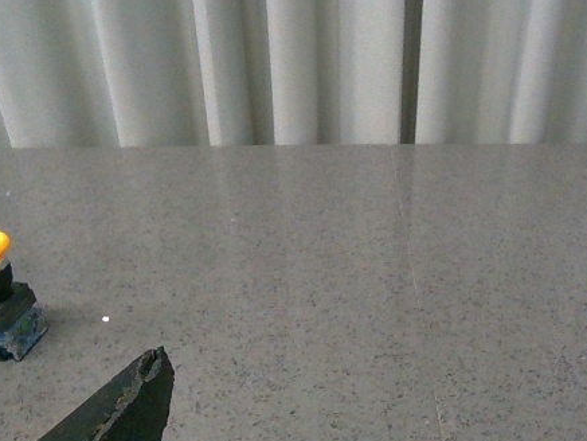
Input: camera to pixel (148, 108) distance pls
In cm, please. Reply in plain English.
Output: Pixel (148, 108) sits about 69.6 cm away.
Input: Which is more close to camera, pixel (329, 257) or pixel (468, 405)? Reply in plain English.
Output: Pixel (468, 405) is nearer.
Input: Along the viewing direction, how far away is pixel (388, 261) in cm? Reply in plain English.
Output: Approximately 42.1 cm.
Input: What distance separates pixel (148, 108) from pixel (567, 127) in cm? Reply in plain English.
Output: Just about 53.3 cm.
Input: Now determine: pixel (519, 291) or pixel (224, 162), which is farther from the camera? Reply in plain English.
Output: It's pixel (224, 162).
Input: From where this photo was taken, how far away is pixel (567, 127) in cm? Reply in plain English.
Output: About 66.2 cm from the camera.
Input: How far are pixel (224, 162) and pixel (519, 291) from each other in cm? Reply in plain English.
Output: Around 36.1 cm, point to point.
